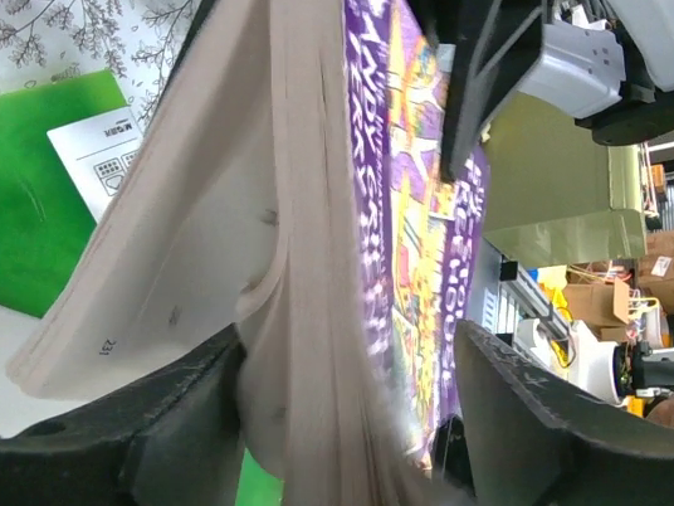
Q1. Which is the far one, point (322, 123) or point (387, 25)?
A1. Point (387, 25) is the farther one.

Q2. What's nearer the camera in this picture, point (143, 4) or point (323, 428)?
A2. Point (323, 428) is closest.

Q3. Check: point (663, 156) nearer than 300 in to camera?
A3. yes

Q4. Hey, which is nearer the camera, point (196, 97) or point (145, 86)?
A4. Point (196, 97) is closer.

